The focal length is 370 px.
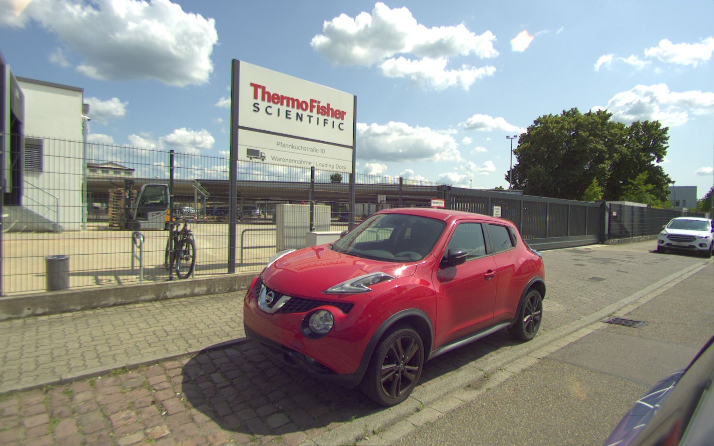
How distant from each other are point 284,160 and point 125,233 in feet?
29.6

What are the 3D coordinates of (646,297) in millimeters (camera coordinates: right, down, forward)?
(6006, 1546, 7531)

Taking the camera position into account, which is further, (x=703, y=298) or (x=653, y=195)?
(x=653, y=195)

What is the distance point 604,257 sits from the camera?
12.7 metres

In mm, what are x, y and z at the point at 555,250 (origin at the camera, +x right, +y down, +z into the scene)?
(8022, 1197, 14578)

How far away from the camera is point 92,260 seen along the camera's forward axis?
26.1ft

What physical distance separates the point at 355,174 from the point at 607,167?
3780cm

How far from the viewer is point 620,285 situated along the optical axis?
8185mm

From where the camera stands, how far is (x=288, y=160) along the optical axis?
8.10 meters

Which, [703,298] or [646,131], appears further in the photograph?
[646,131]

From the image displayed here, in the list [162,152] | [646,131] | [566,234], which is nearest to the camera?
[162,152]

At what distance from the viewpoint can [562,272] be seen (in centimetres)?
926

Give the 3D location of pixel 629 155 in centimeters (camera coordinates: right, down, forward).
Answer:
(2902, -643, 3873)

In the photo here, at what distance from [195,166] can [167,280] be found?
7.10 ft

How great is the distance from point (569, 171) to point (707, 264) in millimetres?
28295

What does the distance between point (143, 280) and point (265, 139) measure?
3479mm

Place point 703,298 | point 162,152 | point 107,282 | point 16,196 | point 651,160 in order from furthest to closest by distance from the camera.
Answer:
point 651,160 → point 16,196 → point 703,298 → point 107,282 → point 162,152

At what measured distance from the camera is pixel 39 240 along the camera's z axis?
10.3 meters

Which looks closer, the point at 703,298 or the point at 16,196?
the point at 703,298

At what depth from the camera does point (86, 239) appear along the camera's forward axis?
11.0 metres

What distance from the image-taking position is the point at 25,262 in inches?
288

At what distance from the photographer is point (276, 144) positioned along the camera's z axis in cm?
790

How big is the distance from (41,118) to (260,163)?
13.2 meters
